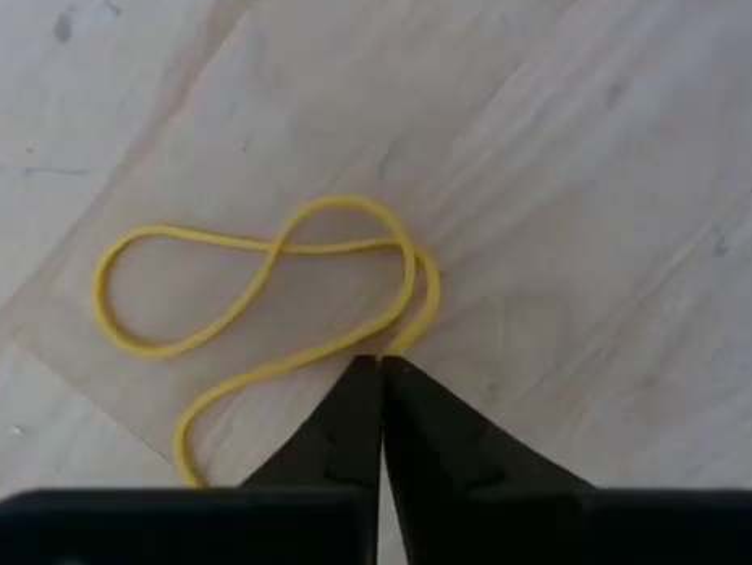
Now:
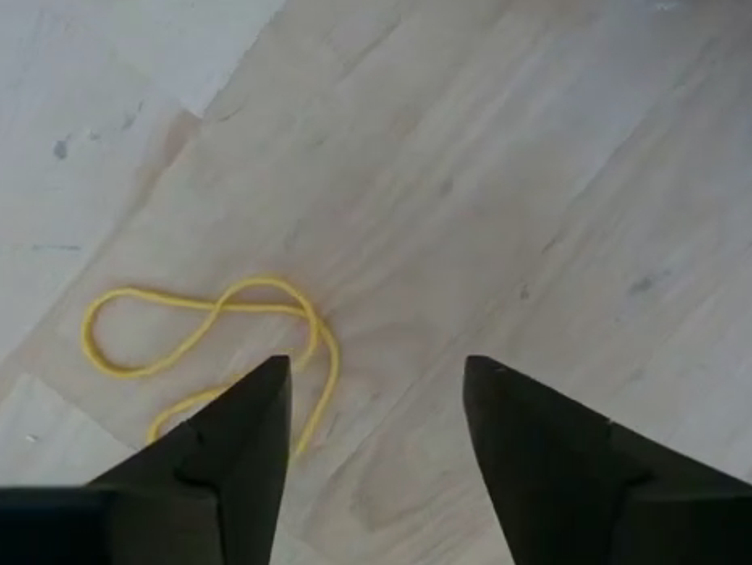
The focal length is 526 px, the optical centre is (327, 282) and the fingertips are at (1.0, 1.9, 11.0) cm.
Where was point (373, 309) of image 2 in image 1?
[499, 265]
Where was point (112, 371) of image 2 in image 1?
[130, 344]
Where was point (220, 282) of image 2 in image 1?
[282, 216]
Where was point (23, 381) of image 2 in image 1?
[10, 355]
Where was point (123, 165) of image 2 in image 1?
[151, 51]
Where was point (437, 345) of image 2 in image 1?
[586, 323]
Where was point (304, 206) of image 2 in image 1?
[408, 111]
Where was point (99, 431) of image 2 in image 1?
[109, 423]
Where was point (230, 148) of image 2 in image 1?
[303, 26]
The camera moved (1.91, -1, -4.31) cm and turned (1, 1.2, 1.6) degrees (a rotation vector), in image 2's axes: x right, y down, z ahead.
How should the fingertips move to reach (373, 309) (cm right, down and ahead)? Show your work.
In image 1: (499, 265)
Lens distortion: small
Corrected for the turn = (499, 265) rotated by (-1, -1.2, -1.6) degrees = (486, 270)
Shift in x = 486 − 373 = 113 px
Pixels from centre = 486 − 327 = 159 px
Depth = (focal length × move right − pixels from centre × move ahead) / shift = (526 × 1.91 − 159 × (-4.31)) / 113 = (1004.66 − (-685.29)) / 113 = 1689.95 / 113 = 15.0 cm
Right of the camera = (x − centre x) × depth / focal length = (373 − 327) × 15.0 / 526 = 1.3 cm
Down from the camera = (y − centre y) × depth / focal length = (309 − 282) × 15.0 / 526 = 0.8 cm
Offset = (right, down, depth) − fingertips = (1.3, 0.8, 15.0) − (1.0, 1.9, 11.0) = (0.3, -1.1, 4.0) cm
Between the fingers? no
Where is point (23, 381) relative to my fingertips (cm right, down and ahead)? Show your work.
In image 1: (10, 355)
Lens distortion: small
Corrected for the turn = (10, 355) rotated by (-1, -1.2, -1.6) degrees = (-4, 375)
Shift in x = -4 − 23 = -27 px
Pixels from centre = -4 − 327 = -331 px
Depth = (focal length × move right − pixels from centre × move ahead) / shift = (526 × 1.91 − (-331) × (-4.31)) / (-27) = (1004.66 − 1426.61) / (-27) = -421.95 / (-27) = 15.6 cm
Right of the camera = (x − centre x) × depth / focal length = (23 − 327) × 15.6 / 526 = -9.0 cm
Down from the camera = (y − centre y) × depth / focal length = (381 − 282) × 15.6 / 526 = 2.9 cm
Offset = (right, down, depth) − fingertips = (-9.0, 2.9, 15.6) − (1.0, 1.9, 11.0) = (-10.0, 1.0, 4.6) cm
Between the fingers? no
